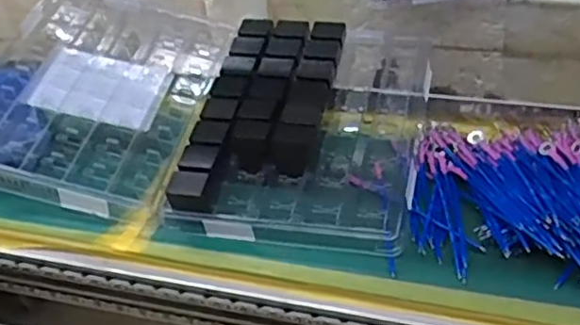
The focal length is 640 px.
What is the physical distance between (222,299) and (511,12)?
348 mm

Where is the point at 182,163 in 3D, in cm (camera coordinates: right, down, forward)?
(-7.7, 0.1, 46.9)

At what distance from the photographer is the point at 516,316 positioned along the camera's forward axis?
37.9 centimetres

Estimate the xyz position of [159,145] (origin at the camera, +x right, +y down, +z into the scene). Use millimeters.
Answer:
(-102, -13, 513)

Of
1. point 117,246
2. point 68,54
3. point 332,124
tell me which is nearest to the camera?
point 117,246

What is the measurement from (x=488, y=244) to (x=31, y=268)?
0.33 metres

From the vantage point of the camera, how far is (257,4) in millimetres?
625

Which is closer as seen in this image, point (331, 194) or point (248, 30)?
point (331, 194)

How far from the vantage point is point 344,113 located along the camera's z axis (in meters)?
0.52

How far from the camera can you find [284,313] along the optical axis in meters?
0.42

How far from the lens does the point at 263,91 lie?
50.1 cm

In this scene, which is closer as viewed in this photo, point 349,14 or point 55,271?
point 55,271

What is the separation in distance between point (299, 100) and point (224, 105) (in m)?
0.06

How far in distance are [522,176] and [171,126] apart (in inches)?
10.75

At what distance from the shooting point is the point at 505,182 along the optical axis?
1.462ft

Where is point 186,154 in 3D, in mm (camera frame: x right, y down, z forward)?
(-76, -6, 475)

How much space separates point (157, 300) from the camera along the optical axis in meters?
0.46

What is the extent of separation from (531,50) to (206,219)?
0.33m

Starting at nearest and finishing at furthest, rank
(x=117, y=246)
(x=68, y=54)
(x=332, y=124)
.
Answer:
1. (x=117, y=246)
2. (x=332, y=124)
3. (x=68, y=54)

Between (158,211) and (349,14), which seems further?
(349,14)

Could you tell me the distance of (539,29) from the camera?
0.56 metres

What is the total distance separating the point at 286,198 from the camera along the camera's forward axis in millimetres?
472

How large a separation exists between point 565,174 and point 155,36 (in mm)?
367
